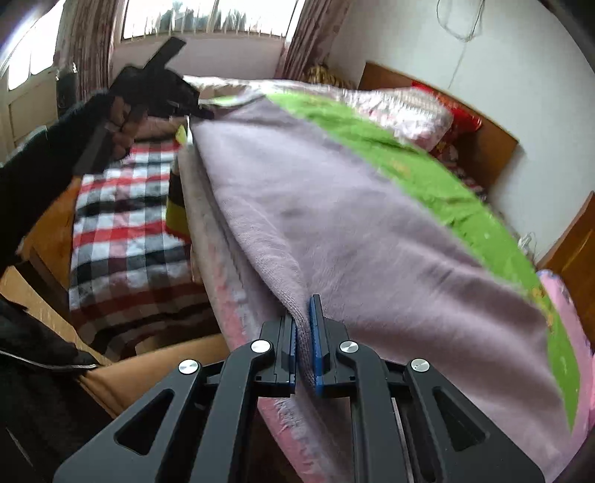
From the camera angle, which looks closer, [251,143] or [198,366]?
[198,366]

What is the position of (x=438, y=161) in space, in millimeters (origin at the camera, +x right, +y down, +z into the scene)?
(809, -489, 1097)

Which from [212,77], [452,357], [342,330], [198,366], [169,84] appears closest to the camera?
[198,366]

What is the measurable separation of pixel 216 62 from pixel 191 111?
5.907 ft

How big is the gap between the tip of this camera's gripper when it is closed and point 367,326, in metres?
0.045

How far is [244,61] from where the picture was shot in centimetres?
148.1

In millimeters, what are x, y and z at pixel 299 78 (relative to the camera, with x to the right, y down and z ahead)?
(1, -1519, 1694)

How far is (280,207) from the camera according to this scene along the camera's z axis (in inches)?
7.30

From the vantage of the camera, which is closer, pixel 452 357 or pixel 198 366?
pixel 198 366

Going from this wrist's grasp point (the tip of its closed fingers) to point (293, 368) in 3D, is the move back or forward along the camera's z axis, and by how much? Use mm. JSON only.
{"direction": "back", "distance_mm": 56}

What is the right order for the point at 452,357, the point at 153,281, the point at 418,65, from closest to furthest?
the point at 452,357, the point at 153,281, the point at 418,65

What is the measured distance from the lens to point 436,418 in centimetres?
4.0

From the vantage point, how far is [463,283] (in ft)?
0.570

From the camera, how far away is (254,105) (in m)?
0.346

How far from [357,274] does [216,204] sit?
0.419ft

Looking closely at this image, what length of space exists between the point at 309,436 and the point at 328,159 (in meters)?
0.275

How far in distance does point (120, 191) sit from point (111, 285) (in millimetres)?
242

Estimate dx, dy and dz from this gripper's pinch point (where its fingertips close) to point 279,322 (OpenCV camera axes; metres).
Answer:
(-0.010, -0.002, -0.029)

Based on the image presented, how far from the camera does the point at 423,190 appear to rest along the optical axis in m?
0.333

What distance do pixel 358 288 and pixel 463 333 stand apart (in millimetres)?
98

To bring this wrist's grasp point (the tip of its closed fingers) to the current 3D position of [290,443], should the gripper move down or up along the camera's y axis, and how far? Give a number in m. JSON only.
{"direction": "down", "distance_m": 0.063}

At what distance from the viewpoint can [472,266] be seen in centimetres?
19.2

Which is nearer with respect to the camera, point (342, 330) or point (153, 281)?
point (342, 330)

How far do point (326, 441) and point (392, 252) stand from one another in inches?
5.92

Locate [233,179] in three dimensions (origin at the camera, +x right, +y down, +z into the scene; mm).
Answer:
(-60, -60, 197)

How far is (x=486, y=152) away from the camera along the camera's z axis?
1.030m

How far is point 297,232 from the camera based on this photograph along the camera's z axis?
0.562ft
